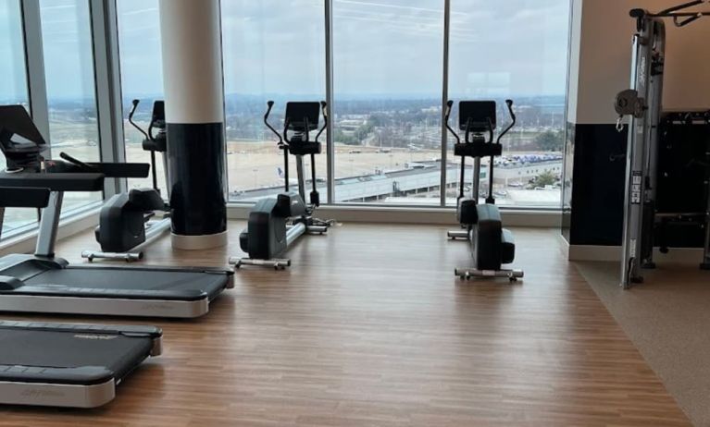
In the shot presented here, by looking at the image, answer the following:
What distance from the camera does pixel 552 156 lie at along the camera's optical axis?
7508 millimetres

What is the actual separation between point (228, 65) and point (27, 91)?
7.30 feet

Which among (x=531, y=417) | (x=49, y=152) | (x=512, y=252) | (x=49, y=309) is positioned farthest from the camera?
(x=49, y=152)

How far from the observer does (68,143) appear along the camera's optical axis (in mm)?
7418

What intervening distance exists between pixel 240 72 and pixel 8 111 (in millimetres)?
3326

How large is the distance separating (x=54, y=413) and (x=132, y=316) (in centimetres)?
130

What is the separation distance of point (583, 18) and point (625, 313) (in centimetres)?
264

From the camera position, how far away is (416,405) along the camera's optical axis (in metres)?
3.19

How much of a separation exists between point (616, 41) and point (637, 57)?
0.88 metres

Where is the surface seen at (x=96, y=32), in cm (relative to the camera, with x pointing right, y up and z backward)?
(-304, 213, -779)

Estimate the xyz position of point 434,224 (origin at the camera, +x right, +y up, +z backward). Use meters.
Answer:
(0.91, -0.12, -7.58)

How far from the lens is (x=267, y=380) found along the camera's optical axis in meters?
3.49

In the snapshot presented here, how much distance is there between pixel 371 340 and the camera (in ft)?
13.2

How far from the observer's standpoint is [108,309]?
4344 mm

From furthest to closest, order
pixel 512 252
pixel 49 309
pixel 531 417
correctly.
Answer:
pixel 512 252, pixel 49 309, pixel 531 417

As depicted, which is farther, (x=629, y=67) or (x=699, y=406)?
(x=629, y=67)

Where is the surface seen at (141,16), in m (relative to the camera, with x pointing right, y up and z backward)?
(-2.59, 2.40, -8.03)

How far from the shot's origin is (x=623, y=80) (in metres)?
5.77

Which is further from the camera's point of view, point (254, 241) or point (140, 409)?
point (254, 241)

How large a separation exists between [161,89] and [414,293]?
15.6ft

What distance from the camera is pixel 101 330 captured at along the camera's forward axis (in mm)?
3732

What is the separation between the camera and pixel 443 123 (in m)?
7.36

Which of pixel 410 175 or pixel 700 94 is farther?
pixel 410 175
